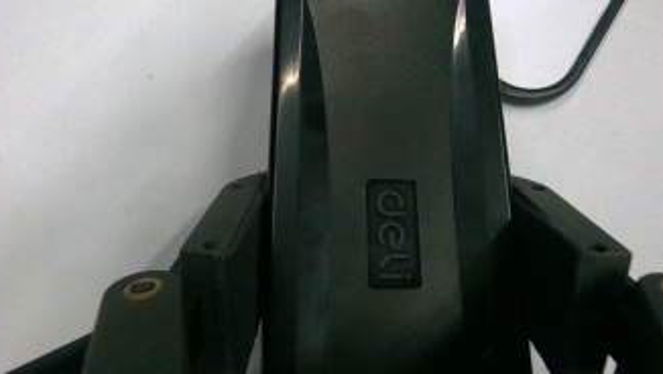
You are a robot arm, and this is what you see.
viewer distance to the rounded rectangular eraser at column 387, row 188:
79 millimeters
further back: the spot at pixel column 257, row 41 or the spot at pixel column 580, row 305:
The spot at pixel column 257, row 41
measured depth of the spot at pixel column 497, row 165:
81 millimeters
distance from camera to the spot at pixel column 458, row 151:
81 millimeters
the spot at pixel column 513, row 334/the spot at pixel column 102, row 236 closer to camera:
The spot at pixel column 513, row 334
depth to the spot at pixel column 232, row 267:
67 millimeters
